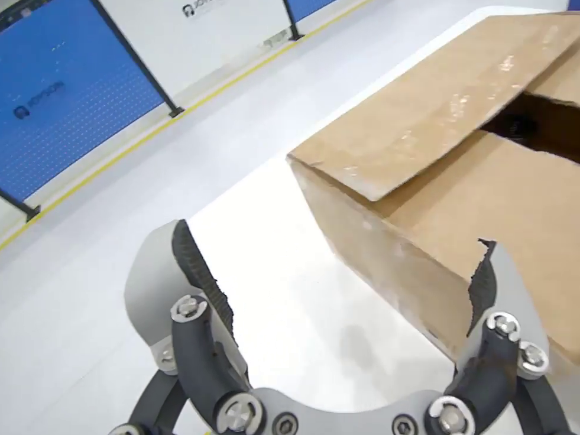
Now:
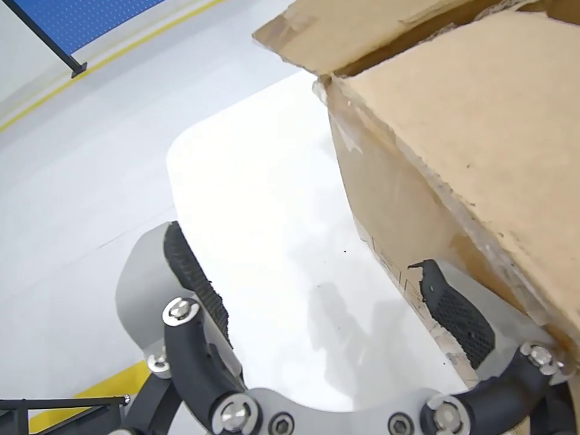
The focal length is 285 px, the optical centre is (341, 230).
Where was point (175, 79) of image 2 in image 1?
[132, 202]
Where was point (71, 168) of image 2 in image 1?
[36, 308]
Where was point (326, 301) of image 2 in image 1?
[311, 322]
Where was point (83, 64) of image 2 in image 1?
[36, 208]
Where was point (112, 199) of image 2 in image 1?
[83, 329]
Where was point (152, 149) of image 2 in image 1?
[119, 270]
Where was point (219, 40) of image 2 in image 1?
[168, 160]
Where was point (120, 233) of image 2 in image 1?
[97, 362]
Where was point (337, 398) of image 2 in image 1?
[336, 387]
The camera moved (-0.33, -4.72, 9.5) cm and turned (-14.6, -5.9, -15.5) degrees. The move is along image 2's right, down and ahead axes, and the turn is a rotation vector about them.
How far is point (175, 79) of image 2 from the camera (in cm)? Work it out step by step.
In image 1: (132, 202)
Lens distortion: too large to triangulate
Depth ~ 164.9 cm
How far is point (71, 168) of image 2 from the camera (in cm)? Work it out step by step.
In image 1: (36, 308)
Lens distortion: too large to triangulate
Depth ~ 148.4 cm
